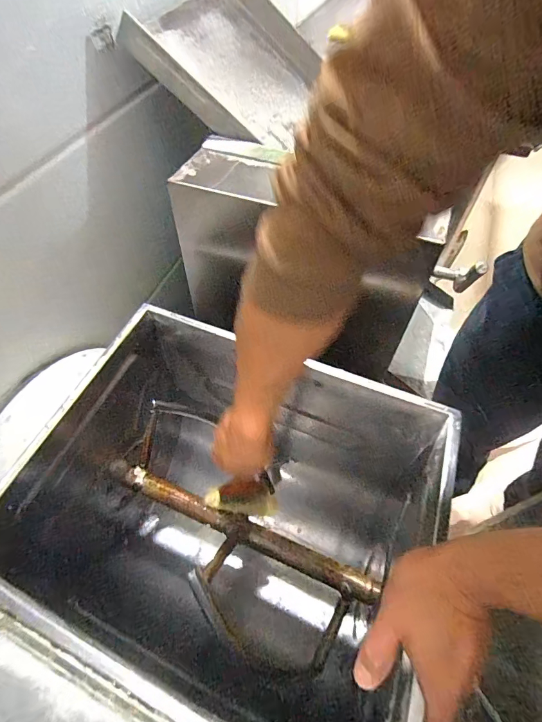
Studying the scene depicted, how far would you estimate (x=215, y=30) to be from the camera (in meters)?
0.532

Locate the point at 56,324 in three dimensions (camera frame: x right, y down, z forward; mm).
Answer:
(-300, -53, 524)

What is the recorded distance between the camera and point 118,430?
0.571 metres

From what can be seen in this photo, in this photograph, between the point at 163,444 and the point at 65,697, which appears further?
the point at 163,444

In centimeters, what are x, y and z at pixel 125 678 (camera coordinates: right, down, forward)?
(-11.1, 23.8, 29.3)

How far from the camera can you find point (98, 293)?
0.573m

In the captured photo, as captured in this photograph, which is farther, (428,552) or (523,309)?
(523,309)

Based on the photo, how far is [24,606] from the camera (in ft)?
1.044

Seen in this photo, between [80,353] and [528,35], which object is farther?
[80,353]

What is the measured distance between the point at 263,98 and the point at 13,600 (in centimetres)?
66.4

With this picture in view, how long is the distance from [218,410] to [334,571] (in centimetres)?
27.5

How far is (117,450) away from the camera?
1.876ft

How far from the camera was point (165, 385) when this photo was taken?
0.585 meters

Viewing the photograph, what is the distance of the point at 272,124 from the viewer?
1.796 feet

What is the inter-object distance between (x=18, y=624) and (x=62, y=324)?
35.9cm

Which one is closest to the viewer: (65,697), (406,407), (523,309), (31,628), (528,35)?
(528,35)

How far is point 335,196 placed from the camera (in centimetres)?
22.1

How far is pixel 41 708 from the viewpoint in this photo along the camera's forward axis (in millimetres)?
250

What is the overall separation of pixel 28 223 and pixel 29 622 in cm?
40.0

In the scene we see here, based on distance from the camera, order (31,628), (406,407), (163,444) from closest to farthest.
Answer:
1. (31,628)
2. (406,407)
3. (163,444)

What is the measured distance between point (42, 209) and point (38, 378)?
8.26 inches

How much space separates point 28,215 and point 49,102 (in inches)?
27.29

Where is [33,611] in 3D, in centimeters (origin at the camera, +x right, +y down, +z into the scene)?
(-19.8, 20.6, 31.7)
